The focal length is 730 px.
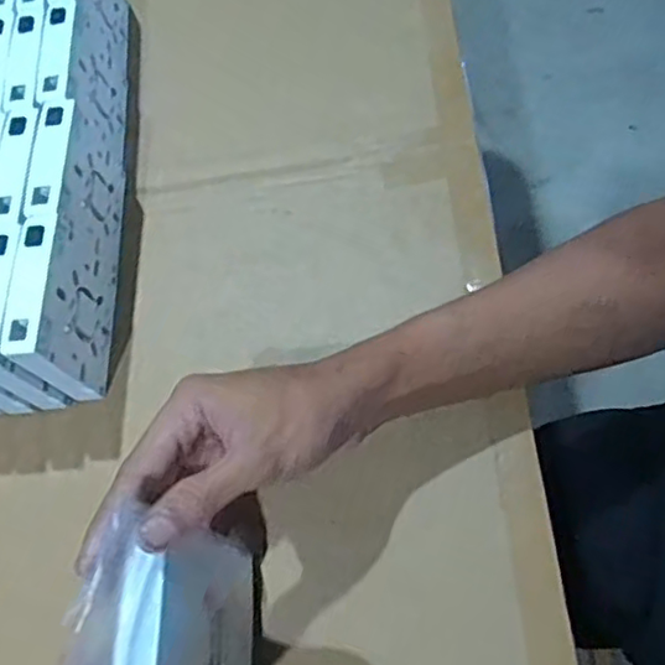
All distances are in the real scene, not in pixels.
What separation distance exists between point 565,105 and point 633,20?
0.257 m

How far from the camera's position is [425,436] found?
43.2 cm

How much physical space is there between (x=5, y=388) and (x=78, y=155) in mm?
151

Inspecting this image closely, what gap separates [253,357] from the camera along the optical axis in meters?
0.477

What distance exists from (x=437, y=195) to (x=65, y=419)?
28.4cm

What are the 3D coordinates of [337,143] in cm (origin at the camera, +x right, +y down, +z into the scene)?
(0.4, -13.9, 52.7)

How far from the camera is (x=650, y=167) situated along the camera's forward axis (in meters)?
1.319

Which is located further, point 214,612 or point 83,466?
point 83,466

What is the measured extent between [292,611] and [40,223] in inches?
10.36

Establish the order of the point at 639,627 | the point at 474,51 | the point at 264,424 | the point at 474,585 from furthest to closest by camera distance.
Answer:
the point at 474,51
the point at 639,627
the point at 474,585
the point at 264,424

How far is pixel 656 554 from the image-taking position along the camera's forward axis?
47.1 cm

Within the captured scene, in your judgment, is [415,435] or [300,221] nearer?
[415,435]

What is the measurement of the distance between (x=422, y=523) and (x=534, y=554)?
0.064m

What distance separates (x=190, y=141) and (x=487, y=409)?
30.1 centimetres

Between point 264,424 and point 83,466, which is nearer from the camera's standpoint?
point 264,424

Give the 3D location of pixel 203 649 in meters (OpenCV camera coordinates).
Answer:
(-0.060, 0.149, 0.366)

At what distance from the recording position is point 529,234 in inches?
52.11

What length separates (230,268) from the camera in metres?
0.511

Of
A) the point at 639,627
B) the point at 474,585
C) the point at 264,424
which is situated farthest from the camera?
the point at 639,627

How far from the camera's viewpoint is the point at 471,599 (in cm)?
40.9

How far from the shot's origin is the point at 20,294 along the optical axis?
16.62 inches

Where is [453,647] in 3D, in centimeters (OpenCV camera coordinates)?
(6.6, 16.8, 40.2)

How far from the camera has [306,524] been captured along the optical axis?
1.417 ft
